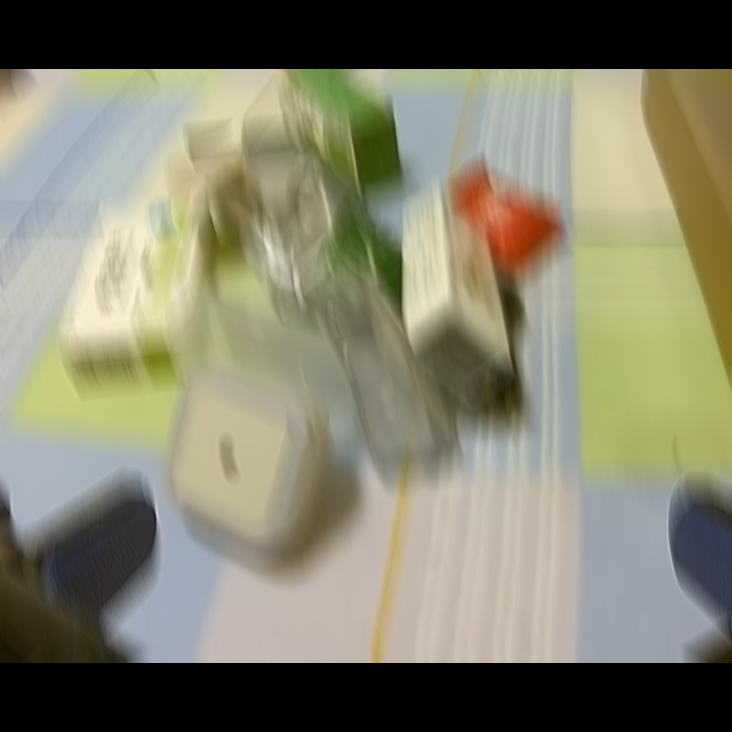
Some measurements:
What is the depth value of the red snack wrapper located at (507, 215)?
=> 430mm
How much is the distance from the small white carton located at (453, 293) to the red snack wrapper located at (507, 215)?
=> 121mm
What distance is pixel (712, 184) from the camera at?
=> 355mm
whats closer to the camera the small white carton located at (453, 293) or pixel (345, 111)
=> The small white carton located at (453, 293)
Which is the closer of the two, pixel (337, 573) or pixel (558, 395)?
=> Pixel (337, 573)
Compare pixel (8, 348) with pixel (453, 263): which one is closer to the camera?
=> Pixel (453, 263)
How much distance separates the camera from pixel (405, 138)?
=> 524mm
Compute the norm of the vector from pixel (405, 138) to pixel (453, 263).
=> 201mm
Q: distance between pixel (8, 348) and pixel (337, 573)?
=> 249mm
